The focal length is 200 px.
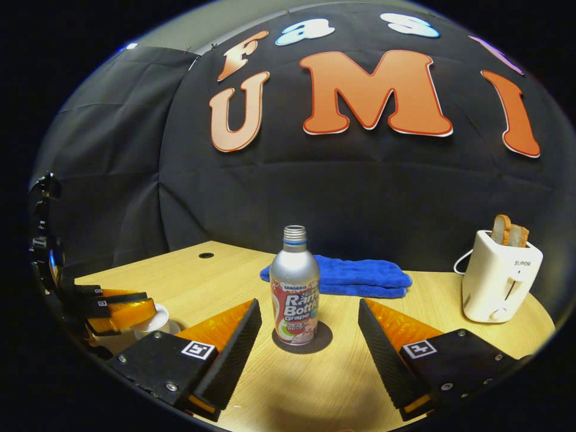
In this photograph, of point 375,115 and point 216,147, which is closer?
point 375,115

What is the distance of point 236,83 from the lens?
0.462m

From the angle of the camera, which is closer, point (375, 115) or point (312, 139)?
point (375, 115)

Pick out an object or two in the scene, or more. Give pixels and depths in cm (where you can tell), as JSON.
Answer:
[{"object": "silver water bottle", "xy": [294, 270]}, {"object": "lid", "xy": [155, 318]}, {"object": "folded blue towel", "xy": [354, 275], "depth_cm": 30.6}, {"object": "white toaster", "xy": [500, 276]}, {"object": "dark round coaster", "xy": [315, 344], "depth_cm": 18.3}]

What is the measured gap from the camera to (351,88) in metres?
0.286

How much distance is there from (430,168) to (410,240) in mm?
161

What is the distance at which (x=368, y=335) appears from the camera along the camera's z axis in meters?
0.095

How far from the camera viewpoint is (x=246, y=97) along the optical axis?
43.5cm

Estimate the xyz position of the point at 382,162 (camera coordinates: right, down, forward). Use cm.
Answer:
(16.8, -11.2, 30.5)

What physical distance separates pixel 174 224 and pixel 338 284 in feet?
2.328

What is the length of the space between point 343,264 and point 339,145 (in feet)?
0.882

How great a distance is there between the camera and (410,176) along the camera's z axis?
11.20 inches

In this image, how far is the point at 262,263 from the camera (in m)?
0.462

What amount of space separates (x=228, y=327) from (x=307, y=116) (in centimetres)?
41.4

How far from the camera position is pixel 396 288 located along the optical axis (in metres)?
0.259

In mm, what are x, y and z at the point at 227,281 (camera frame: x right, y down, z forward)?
(-132, 157, 374)

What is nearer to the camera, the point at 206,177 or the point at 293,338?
the point at 293,338

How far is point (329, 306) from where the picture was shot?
0.874 ft
